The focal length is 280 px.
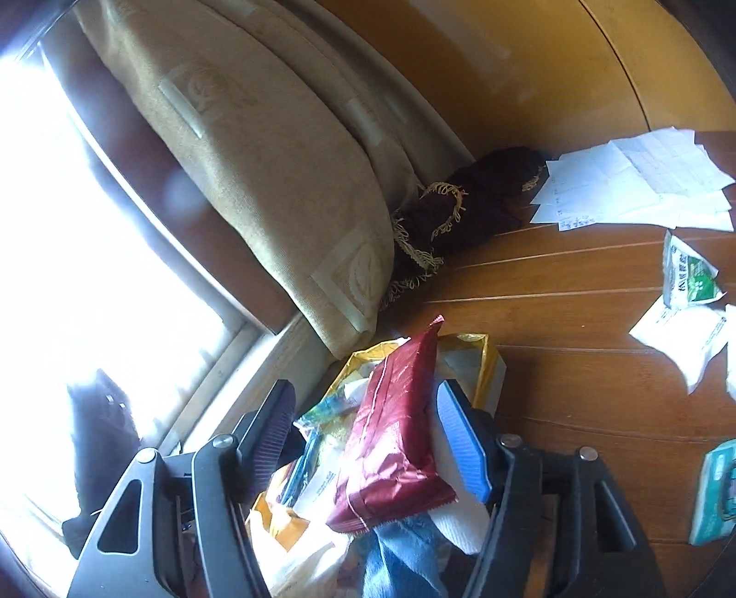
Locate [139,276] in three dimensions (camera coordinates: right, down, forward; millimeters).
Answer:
(-405, -59, 381)

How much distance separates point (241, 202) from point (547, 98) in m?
0.520

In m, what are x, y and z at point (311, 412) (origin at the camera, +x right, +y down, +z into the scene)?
(-0.050, 0.092, 0.238)

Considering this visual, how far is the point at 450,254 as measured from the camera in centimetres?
41.4

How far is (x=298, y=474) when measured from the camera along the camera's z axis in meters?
0.211

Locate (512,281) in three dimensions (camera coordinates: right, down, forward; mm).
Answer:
(163, -31, 287)

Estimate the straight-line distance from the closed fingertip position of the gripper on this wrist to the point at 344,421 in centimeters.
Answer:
13.3

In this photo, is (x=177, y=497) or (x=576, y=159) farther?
(x=576, y=159)

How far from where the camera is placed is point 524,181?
40.7 centimetres

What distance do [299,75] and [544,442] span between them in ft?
1.734

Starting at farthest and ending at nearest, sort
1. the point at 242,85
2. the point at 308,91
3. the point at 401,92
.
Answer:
the point at 401,92 → the point at 308,91 → the point at 242,85

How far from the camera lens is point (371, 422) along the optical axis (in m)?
0.170

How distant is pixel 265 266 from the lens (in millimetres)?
328

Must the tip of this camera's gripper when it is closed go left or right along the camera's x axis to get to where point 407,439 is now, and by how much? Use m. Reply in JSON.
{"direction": "right", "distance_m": 0.019}

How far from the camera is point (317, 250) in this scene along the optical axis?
32.7 cm

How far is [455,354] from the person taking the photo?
0.222 meters

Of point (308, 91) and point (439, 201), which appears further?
point (439, 201)

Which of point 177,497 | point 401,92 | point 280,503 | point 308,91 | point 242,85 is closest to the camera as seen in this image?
point 177,497

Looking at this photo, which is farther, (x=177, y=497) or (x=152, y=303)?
(x=152, y=303)

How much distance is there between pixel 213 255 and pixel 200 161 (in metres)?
0.131

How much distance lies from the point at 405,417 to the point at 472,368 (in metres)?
0.084

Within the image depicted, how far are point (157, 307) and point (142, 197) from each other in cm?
20.2

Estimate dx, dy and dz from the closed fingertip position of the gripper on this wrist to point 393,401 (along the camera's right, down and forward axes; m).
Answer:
(0.015, 0.020, 0.036)

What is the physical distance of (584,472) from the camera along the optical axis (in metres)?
0.052

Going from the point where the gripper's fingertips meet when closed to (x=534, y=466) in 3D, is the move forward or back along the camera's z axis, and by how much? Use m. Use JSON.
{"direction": "back", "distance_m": 0.070}

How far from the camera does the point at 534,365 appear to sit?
0.659ft

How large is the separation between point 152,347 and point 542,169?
0.766m
